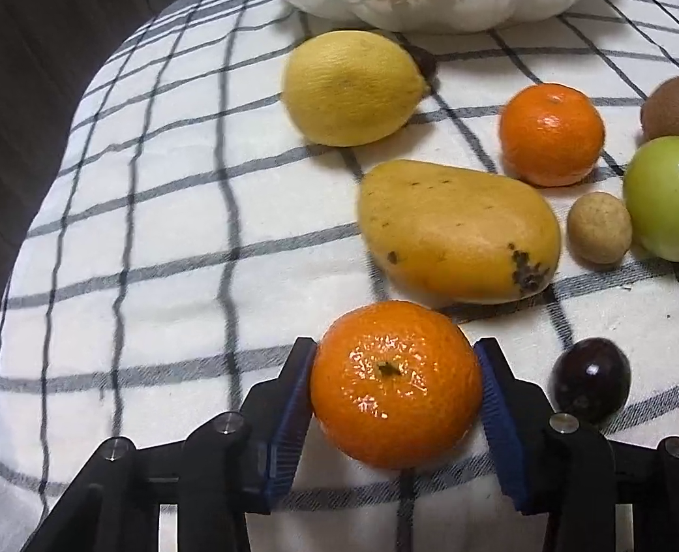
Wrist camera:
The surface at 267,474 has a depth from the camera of 6.9 centimeters.
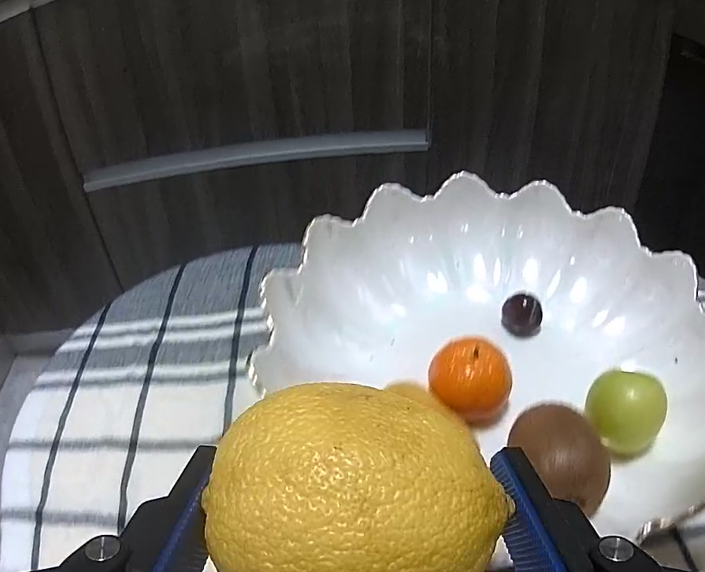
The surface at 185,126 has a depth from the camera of 70.7 centimeters.
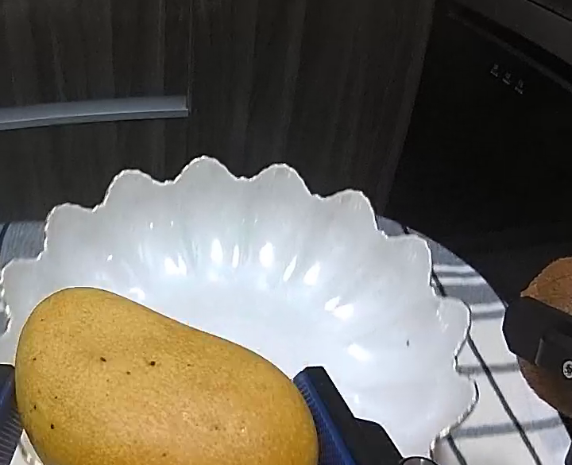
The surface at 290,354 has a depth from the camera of 33.0 centimeters.
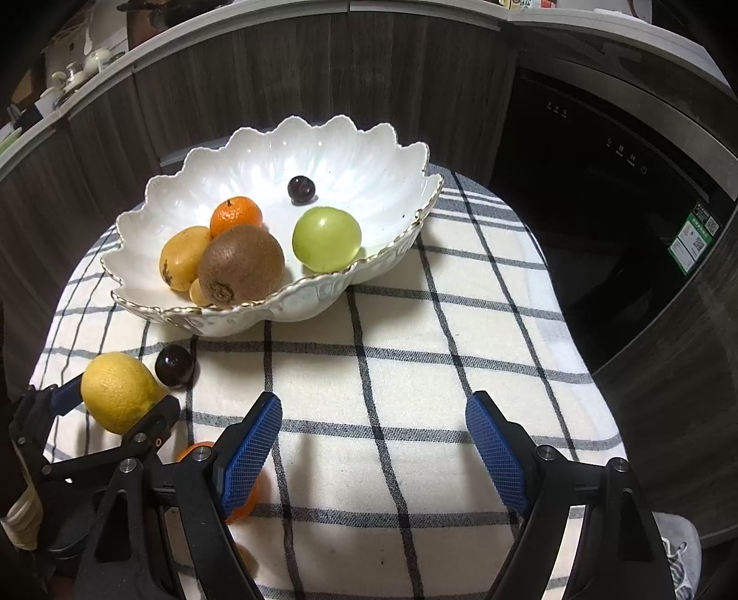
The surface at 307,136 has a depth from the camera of 27.5 centimeters.
